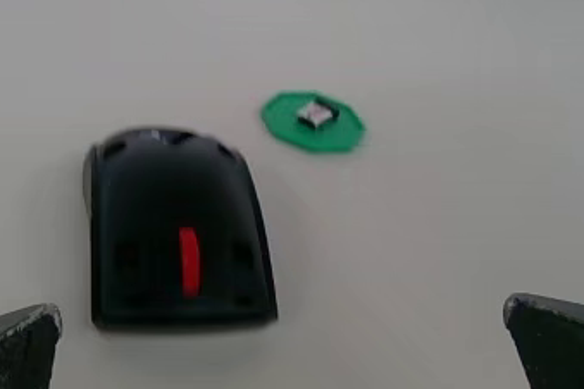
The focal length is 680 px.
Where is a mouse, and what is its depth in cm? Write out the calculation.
Position in the image: (180, 253)
Opposite edges: (89, 233), (263, 222)
Size in the image = sqrt((263 - 89)**2 + (233 - 222)**2) = 174 px
Physical size ~ 5.7 cm
Distance from the camera = focal length * physical size / size in the image = 680 * 5.7 / 174 = 22.3 cm
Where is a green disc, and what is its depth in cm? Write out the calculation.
Position in the image: (341, 129)
Opposite edges: (268, 103), (360, 140)
Size in the image = sqrt((360 - 268)**2 + (140 - 103)**2) = 99 px
Physical size ~ 4.4 cm
Distance from the camera = focal length * physical size / size in the image = 680 * 4.4 / 99 = 30.2 cm
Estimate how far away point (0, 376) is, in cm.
7.8
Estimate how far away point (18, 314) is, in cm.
9.6
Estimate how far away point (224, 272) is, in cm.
20.8
